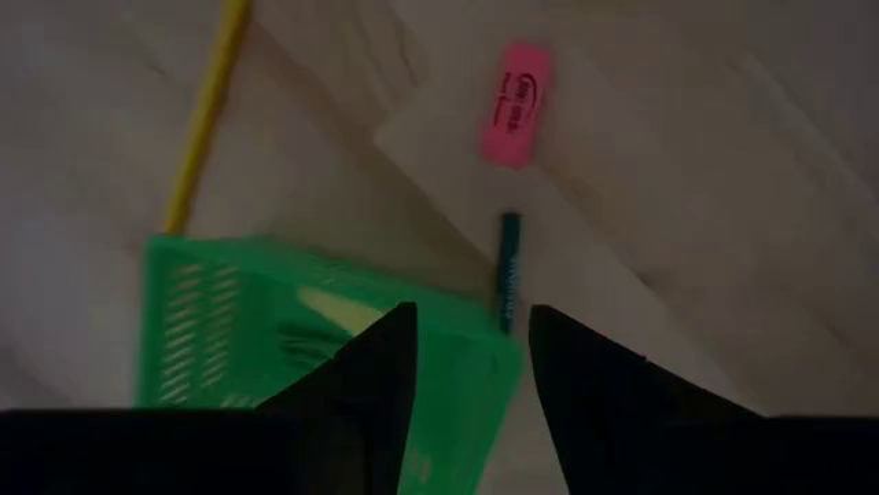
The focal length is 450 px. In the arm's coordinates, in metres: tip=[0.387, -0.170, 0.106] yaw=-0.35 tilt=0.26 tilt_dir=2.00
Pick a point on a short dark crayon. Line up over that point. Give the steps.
Short dark crayon: at (508, 268)
Where the gripper would land: (505, 253)
Gap right in the image ≈ 0.001 m
Gap up in the image ≈ -0.007 m
Image right, in the arm's axes = (cos(yaw), sin(yaw)) = (cos(-0.35), sin(-0.35)) = (0.939, -0.343)
Image up, in the arm's axes = (-sin(yaw), cos(yaw)) = (0.343, 0.939)
Move = gap right * image right + gap up * image up = 0.001 * (0.939, -0.343) + (-0.007) * (0.343, 0.939) = (-0.001, -0.007) m
New position = tip + move = (0.387, -0.170) + (-0.001, -0.007) = (0.386, -0.177) m
Distance to move = sqrt((-0.001)^2 + (-0.007)^2) = 0.007 m
Lined up before the move (within 0.02 m)? 0.007 < 0.02, so yes
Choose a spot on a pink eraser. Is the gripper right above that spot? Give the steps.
Pink eraser: at (518, 103)
Where the gripper would land: (505, 253)
Gap right in the image ≈ 0.005 m
Gap up in the image ≈ 0.069 m
Image right, in the arm's axes = (cos(yaw), sin(yaw)) = (cos(-0.35), sin(-0.35)) = (0.939, -0.343)
Image up, in the arm's axes = (-sin(yaw), cos(yaw)) = (0.343, 0.939)
Move = gap right * image right + gap up * image up = 0.005 * (0.939, -0.343) + 0.069 * (0.343, 0.939) = (0.028, 0.063) m
New position = tip + move = (0.387, -0.170) + (0.028, 0.063) = (0.415, -0.107) m
Distance to move = sqrt(0.028^2 + 0.063^2) = 0.069 m
Lined up (within 0.02 m)? 0.069 >= 0.02, so no
